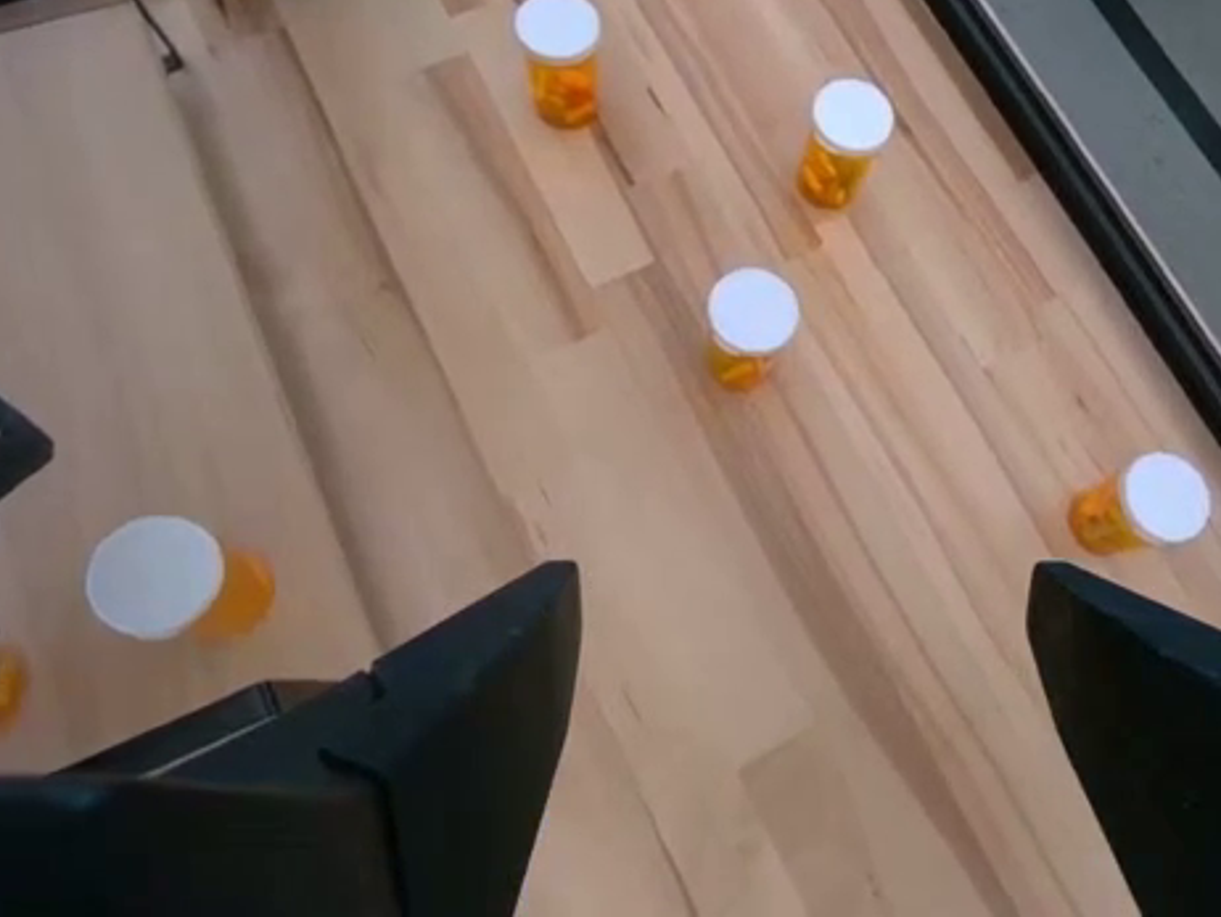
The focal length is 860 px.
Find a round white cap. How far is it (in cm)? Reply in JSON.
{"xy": [154, 564], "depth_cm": 32.2}
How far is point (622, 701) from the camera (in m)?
0.429
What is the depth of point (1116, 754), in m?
0.087
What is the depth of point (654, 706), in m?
0.430
